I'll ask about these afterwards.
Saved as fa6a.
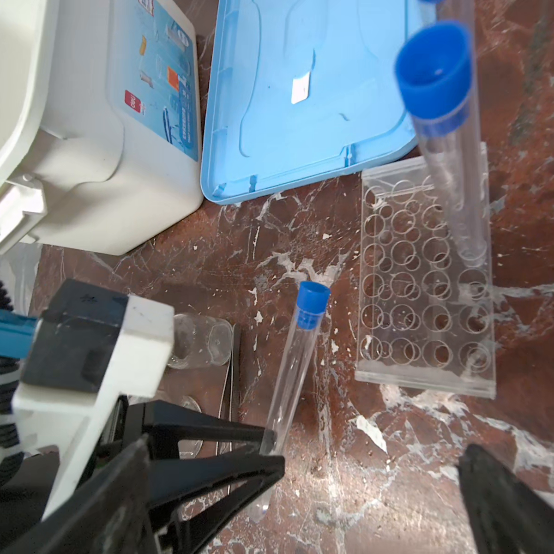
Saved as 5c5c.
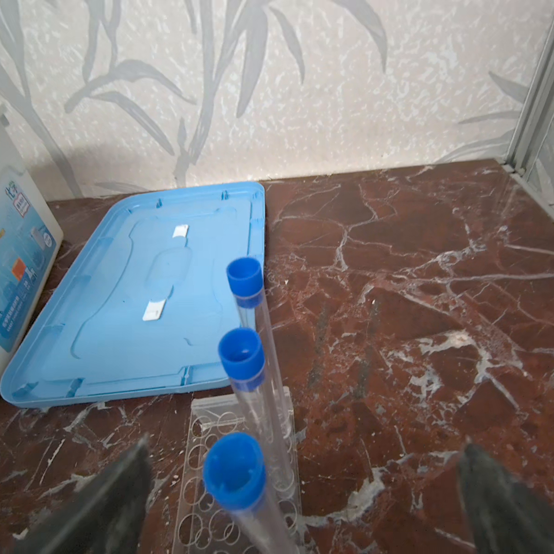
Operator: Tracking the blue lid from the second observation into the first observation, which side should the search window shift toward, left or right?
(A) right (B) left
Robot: A
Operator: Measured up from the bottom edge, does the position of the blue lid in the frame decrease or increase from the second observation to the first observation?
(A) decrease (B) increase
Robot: B
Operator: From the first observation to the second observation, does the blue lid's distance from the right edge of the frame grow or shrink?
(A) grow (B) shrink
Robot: A
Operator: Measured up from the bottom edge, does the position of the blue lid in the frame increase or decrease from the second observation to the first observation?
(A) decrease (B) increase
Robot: B
